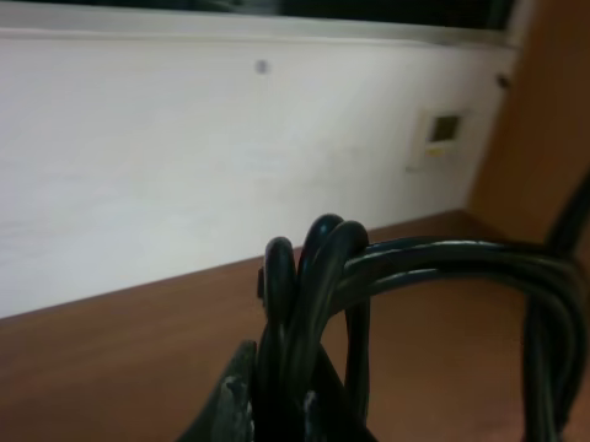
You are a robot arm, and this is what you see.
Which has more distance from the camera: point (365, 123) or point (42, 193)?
Point (365, 123).
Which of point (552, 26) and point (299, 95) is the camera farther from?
Point (552, 26).
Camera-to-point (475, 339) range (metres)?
0.613 m.
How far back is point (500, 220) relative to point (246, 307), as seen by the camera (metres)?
0.312 m.
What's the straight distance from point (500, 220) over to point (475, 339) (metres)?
0.416 m.
